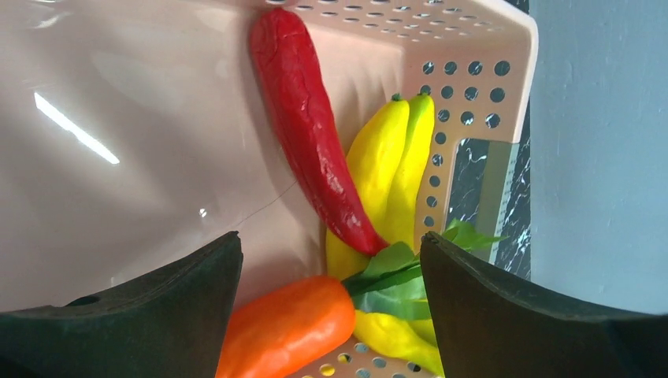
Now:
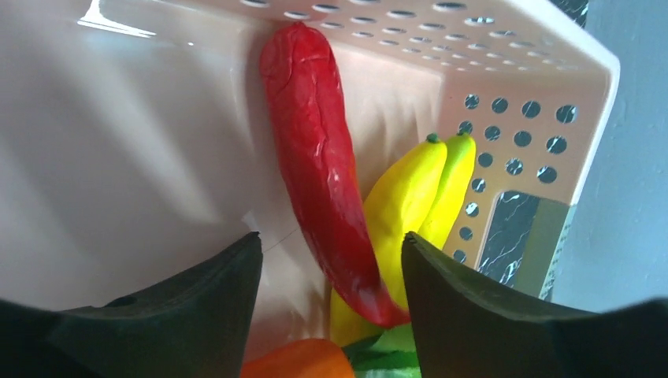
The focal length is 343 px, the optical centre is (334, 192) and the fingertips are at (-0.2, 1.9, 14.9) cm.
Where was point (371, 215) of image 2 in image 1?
[353, 164]
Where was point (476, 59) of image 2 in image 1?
[424, 28]
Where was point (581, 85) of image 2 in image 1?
[510, 43]
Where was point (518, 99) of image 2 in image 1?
[464, 61]
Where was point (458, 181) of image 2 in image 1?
[422, 134]
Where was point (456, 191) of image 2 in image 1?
[422, 143]
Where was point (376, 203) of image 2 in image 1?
[356, 154]
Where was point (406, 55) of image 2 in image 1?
[368, 31]
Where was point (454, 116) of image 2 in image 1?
[415, 82]
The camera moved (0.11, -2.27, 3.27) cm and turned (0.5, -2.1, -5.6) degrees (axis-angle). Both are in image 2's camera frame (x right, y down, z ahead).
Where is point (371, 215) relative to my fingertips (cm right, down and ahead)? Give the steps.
In image 1: (353, 164)
Lens distortion: small
Corrected for the turn = (353, 164) rotated by (-0.5, 2.1, 5.6) degrees = (368, 170)
Parallax in y = 170 - 215 = -45 px
Pixels from centre = 170 - 192 = -22 px
Depth = (focal length × move down - pixels from centre × move ahead) / parallax = (343 × (-2.27) - (-22) × 3.27) / (-45) = (-778.61 - (-71.94)) / (-45) = -706.67 / (-45) = 15.7 cm
Right of the camera = (x - centre x) × depth / focal length = (371 - 334) × 15.7 / 343 = 1.7 cm
Down from the camera = (y - centre y) × depth / focal length = (215 - 192) × 15.7 / 343 = 1.1 cm
From the fingertips = (right, down, depth) - fingertips = (1.7, 1.1, 15.7) - (-0.2, 1.9, 14.9) = (1.9, -0.8, 0.8) cm
Between the fingers? maybe
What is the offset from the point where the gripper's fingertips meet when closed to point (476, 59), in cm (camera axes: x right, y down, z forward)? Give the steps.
In image 1: (424, 28)
Lens distortion: small
Corrected for the turn = (424, 28) rotated by (-0.5, 2.1, 5.6) degrees = (453, 40)
Parallax in x = 453 - 476 = -23 px
Pixels from centre = 453 - 334 = 119 px
Depth = (focal length × move right - pixels from centre × move ahead) / parallax = (343 × 0.11 - 119 × 3.27) / (-23) = (37.73 - 389.13) / (-23) = -351.4 / (-23) = 15.3 cm
Right of the camera = (x - centre x) × depth / focal length = (476 - 334) × 15.3 / 343 = 6.3 cm
Down from the camera = (y - centre y) × depth / focal length = (59 - 192) × 15.3 / 343 = -5.9 cm
From the fingertips = (right, down, depth) - fingertips = (6.3, -5.9, 15.3) - (-0.2, 1.9, 14.9) = (6.5, -7.8, 0.4) cm
Between the fingers? no
